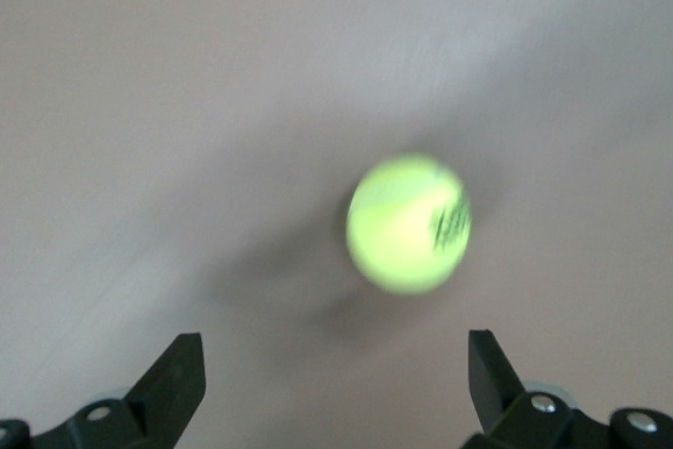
Does the ball lie on the left-hand or right-hand side of the gripper?
Answer:
right
How far is the ball beyond where the jaws currently end, along the gripper axis?
Answer:
7.2 centimetres
image from the wrist: is it up or down to get on the ball
Answer:
up
